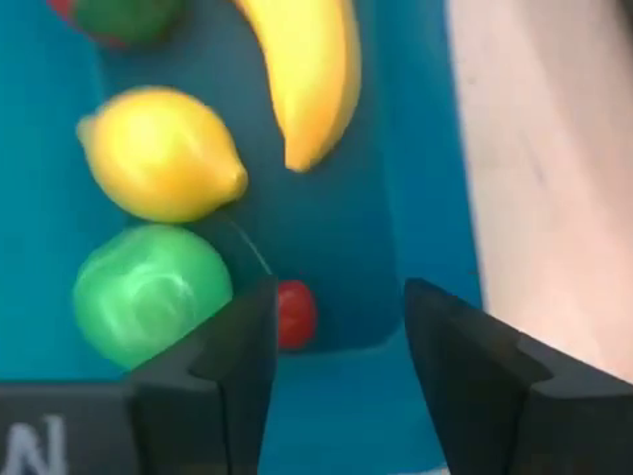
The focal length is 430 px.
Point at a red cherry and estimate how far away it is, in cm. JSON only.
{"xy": [297, 308], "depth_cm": 15.2}
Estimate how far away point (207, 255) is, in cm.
13.6
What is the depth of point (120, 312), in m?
0.125
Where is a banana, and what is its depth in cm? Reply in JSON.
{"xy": [306, 28], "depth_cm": 13.0}
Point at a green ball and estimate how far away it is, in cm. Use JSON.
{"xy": [154, 284], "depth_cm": 12.7}
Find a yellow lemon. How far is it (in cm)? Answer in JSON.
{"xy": [169, 172], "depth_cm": 12.8}
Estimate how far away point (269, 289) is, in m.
0.100
